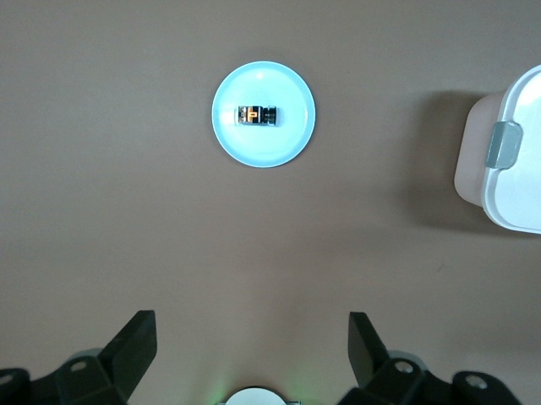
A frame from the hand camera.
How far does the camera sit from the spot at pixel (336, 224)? Approx. 642 mm
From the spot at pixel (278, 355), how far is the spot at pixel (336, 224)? Approx. 311 mm
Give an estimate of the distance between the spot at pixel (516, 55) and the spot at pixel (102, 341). Approx. 983 mm
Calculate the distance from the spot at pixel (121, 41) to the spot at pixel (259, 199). Approx. 379 mm
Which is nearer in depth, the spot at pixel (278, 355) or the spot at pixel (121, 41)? The spot at pixel (121, 41)
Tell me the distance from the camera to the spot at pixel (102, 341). Approx. 699 mm
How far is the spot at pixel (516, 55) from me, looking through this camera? Approx. 577 mm
